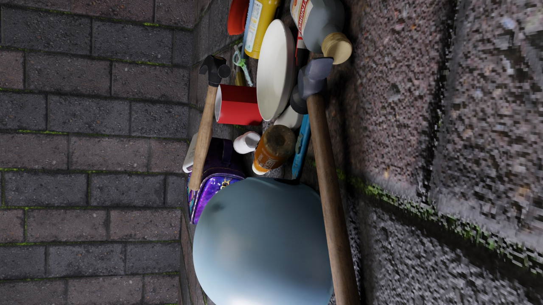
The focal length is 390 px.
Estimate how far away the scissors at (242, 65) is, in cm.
101.6
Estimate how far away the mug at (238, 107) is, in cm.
88.9
